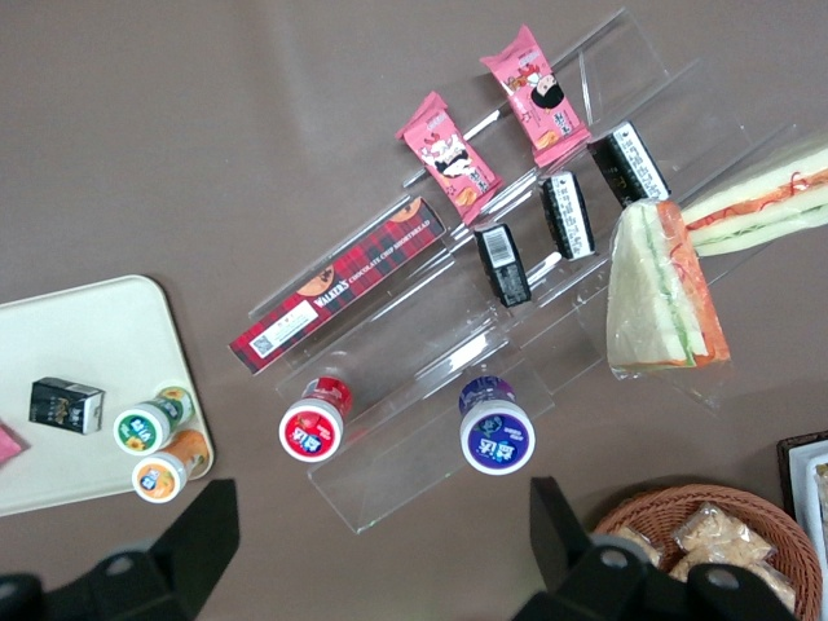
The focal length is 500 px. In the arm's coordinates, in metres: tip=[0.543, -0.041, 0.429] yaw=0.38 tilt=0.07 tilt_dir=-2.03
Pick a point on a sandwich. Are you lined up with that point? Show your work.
Sandwich: at (762, 199)
Spot straight below the gripper: (433, 291)
Offset right in the picture ~ 0.250 m
Offset up in the picture ~ 0.091 m
Picture right, in the arm's axes = (cos(yaw), sin(yaw)) = (cos(0.38), sin(0.38)) = (0.929, 0.371)
Picture up, in the arm's axes = (-sin(yaw), cos(yaw)) = (-0.371, 0.929)
Move = offset right * picture right + offset up * picture up = 0.250 * (0.929, 0.371) + 0.091 * (-0.371, 0.929) = (0.198, 0.177) m
Goal = tip + move = (0.543, -0.041) + (0.198, 0.177) = (0.741, 0.136) m
Length of the move = sqrt(0.198**2 + 0.177**2) = 0.266 m
Lined up (within 0.02 m)? 0.266 >= 0.02, so no
